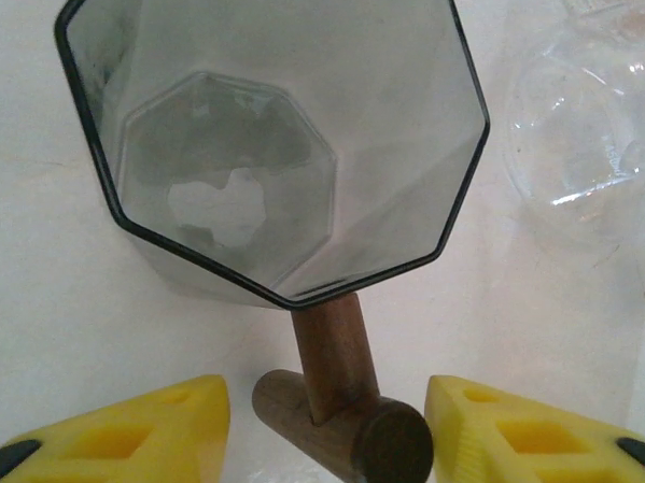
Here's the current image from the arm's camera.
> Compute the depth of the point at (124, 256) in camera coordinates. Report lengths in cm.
15.2 centimetres
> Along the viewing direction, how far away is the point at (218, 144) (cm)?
16.5 centimetres
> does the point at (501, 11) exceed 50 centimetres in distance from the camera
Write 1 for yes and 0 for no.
0
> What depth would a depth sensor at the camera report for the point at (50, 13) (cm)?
14.9 centimetres
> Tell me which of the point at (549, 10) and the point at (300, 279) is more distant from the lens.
the point at (549, 10)
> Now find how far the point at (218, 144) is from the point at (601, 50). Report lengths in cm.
23.4 centimetres
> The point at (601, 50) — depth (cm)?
24.8 centimetres
